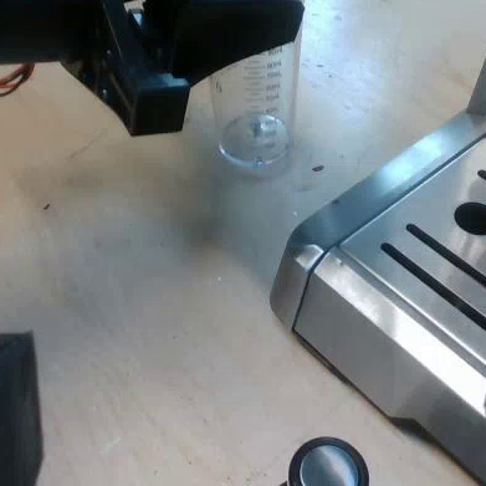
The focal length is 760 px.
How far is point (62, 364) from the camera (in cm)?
34.0
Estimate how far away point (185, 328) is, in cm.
35.2
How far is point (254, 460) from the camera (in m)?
0.308
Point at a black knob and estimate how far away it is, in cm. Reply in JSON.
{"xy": [326, 461], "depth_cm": 23.6}
